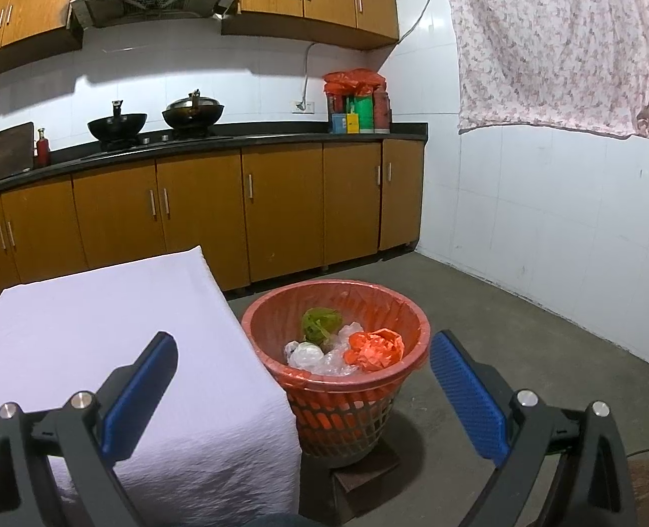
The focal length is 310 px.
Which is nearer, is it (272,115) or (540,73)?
(540,73)

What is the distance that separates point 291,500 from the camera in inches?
11.72

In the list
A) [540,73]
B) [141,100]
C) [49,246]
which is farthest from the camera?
[141,100]

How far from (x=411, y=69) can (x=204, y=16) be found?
4.453 feet

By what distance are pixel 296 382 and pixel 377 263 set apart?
1.58m

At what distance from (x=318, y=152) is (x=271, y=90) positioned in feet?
2.29

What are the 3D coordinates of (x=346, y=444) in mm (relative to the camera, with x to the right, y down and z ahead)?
(39, 286, 424)

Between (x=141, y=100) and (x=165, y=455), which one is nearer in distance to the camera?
(x=165, y=455)

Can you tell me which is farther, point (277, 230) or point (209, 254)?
point (277, 230)

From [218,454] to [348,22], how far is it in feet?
6.67

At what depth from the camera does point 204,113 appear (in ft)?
4.12

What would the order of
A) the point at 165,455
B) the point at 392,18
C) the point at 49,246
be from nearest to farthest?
1. the point at 165,455
2. the point at 49,246
3. the point at 392,18

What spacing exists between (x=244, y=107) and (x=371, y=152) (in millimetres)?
830

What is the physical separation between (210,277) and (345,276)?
120.7cm

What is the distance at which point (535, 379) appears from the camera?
882 mm

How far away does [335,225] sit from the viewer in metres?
1.62

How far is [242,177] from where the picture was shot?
4.207 ft

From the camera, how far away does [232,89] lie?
1.59 m

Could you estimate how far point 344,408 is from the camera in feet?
1.19

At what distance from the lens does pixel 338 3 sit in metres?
1.35

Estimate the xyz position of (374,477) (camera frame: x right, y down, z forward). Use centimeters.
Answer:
(9.8, 39.1, 45.8)

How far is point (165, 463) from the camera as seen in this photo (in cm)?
22.1

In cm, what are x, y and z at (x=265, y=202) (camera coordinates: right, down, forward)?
(-27.0, -27.9, 138.0)
